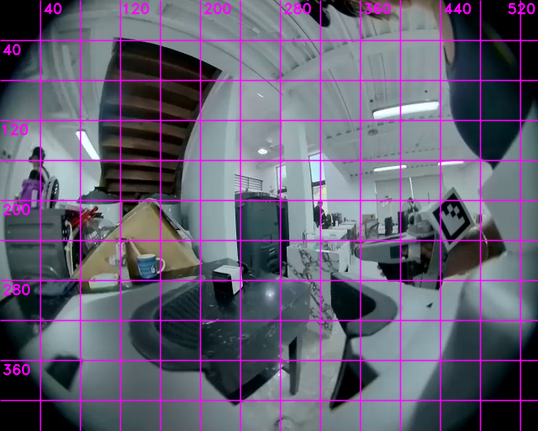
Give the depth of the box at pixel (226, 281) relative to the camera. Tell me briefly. Approximately 0.3 m.
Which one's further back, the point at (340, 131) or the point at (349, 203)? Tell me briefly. The point at (349, 203), I'd say.
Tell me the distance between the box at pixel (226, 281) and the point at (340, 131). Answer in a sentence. The distance is about 3.3 m.
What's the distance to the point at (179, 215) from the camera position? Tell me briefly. Depth: 1.4 m.
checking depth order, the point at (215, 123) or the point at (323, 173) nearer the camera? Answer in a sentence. The point at (215, 123) sits closer.
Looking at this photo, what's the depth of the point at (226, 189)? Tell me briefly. Around 0.9 m.
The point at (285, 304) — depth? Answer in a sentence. Its depth is about 0.3 m.
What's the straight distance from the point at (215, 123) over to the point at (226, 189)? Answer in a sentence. The distance is about 0.8 m.
